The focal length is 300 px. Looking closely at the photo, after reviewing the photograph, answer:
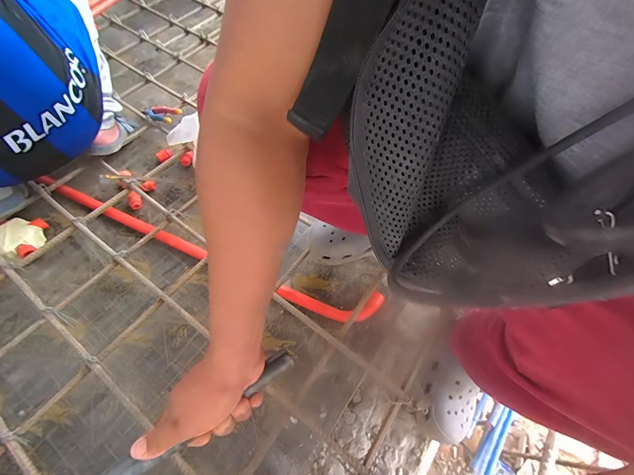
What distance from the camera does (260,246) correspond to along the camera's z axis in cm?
28.9

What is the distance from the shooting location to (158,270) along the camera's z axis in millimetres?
710

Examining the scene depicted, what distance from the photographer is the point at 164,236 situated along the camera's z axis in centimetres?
74.0

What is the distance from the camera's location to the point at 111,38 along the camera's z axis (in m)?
1.13

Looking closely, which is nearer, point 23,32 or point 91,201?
point 23,32

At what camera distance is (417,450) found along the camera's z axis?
1.858 ft

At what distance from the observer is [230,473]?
20.81 inches

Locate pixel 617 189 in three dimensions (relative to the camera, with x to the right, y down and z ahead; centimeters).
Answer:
(14.5, -2.3, 14.6)

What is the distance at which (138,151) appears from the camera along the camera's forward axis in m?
0.90

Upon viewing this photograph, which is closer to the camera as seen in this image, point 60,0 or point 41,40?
point 41,40

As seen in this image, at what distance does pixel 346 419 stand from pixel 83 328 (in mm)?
571

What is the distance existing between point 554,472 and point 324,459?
156.7cm

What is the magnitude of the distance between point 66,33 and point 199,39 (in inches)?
23.38

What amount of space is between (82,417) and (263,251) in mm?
576

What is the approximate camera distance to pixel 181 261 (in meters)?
0.72

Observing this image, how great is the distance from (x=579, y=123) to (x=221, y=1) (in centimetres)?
149.8

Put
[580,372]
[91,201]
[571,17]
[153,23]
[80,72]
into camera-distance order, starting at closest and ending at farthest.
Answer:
[571,17]
[580,372]
[80,72]
[91,201]
[153,23]

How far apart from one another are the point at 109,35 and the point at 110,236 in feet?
2.86

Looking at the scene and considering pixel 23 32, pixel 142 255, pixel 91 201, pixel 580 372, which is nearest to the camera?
pixel 580 372

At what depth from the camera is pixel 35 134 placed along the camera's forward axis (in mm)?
552

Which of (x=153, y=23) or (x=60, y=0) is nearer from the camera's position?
(x=60, y=0)

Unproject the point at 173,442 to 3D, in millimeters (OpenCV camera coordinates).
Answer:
(-147, 210, 308)

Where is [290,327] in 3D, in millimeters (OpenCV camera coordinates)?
(-58, 196, 657)
